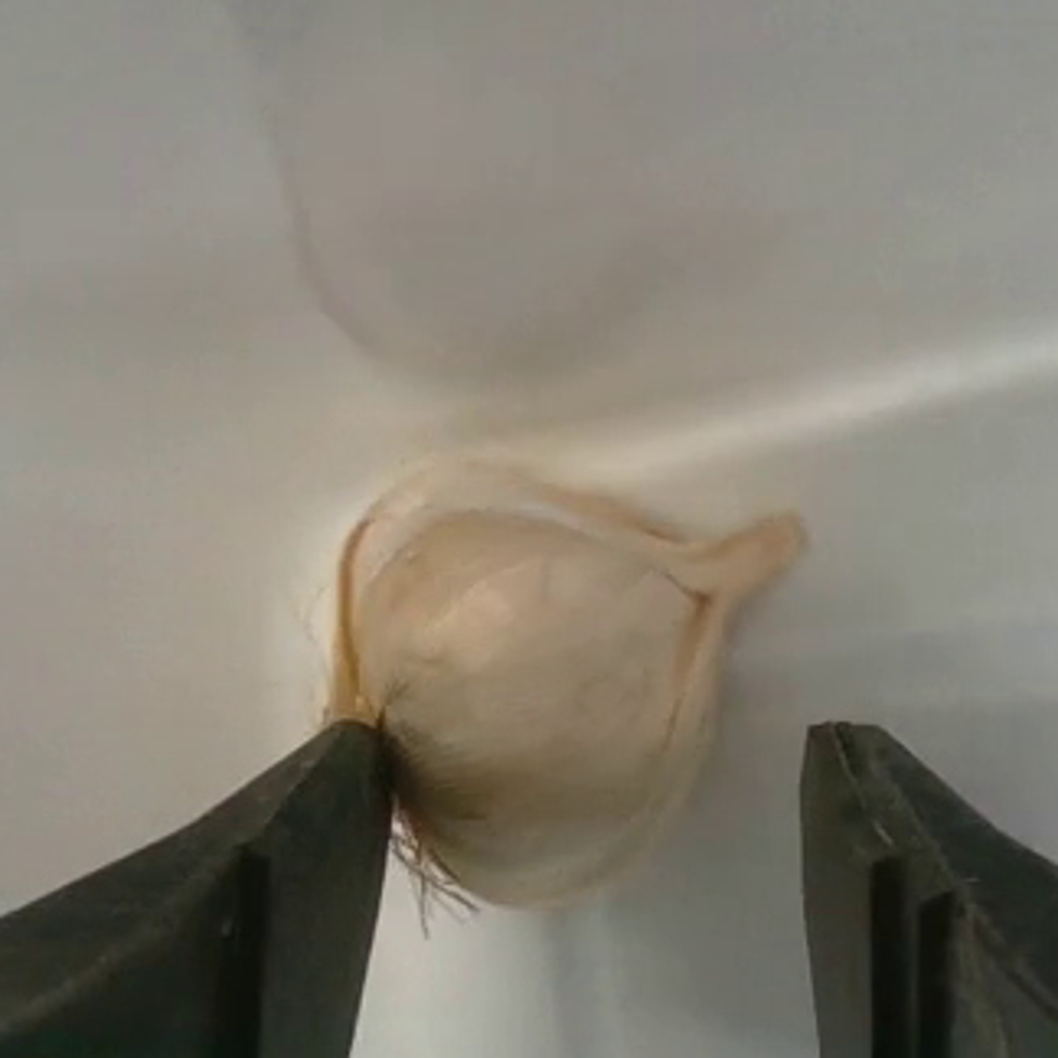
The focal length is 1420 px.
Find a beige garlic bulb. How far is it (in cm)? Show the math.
Pixel: (530, 625)
Edge pixels: (512, 907), (583, 494)
Size in the image = sqrt((583 - 512)^2 + (907 - 494)^2) = 419 px
Actual size ≈ 5.0 cm
Distance from the camera = focal length * actual size / size in the image = 1420 * 5.0 / 419 = 16.9 cm
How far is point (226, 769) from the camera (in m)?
0.201
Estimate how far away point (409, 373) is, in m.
0.185
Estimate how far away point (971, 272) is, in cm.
15.6
